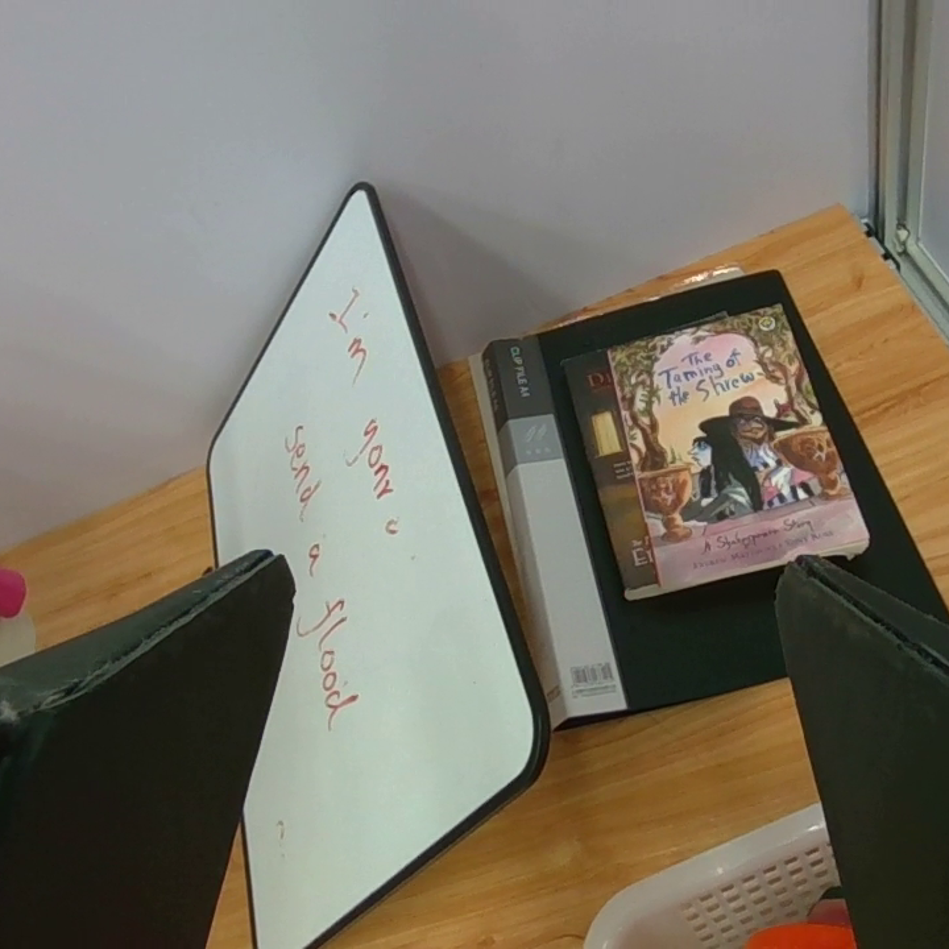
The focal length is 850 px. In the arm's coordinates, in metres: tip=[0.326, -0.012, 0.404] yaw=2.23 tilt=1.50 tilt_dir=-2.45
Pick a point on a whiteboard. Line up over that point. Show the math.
Whiteboard: at (372, 593)
Spot straight below the gripper: (735, 863)
Gap right in the image ≈ -0.173 m
Gap up in the image ≈ 0.139 m
Image right, in the arm's axes = (cos(yaw), sin(yaw)) = (cos(2.23), sin(2.23)) = (-0.612, 0.790)
Image up, in the arm's axes = (-sin(yaw), cos(yaw)) = (-0.790, -0.612)
Move = gap right × image right + gap up × image up = -0.173 × (-0.612, 0.790) + 0.139 × (-0.790, -0.612) = (-0.004, -0.222) m
Target = tip + move = (0.326, -0.012) + (-0.004, -0.222) = (0.322, -0.234) m
Distance to move = √((-0.004)² + (-0.222)²) = 0.222 m
Lined up already (within 0.02 m)? 0.222 ≥ 0.02, so no
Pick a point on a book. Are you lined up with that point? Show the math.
Book: at (729, 455)
Spot straight below the gripper: (735, 863)
Gap right in the image ≈ 0.021 m
Gap up in the image ≈ 0.262 m
Image right, in the arm's axes = (cos(yaw), sin(yaw)) = (cos(2.23), sin(2.23)) = (-0.612, 0.790)
Image up, in the arm's axes = (-sin(yaw), cos(yaw)) = (-0.790, -0.612)
Move = gap right × image right + gap up × image up = 0.021 × (-0.612, 0.790) + 0.262 × (-0.790, -0.612) = (-0.220, -0.144) m
Target = tip + move = (0.326, -0.012) + (-0.220, -0.144) = (0.106, -0.156) m
Distance to move = √((-0.220)² + (-0.144)²) = 0.263 m
Lined up (within 0.02 m)? 0.263 ≥ 0.02, so no
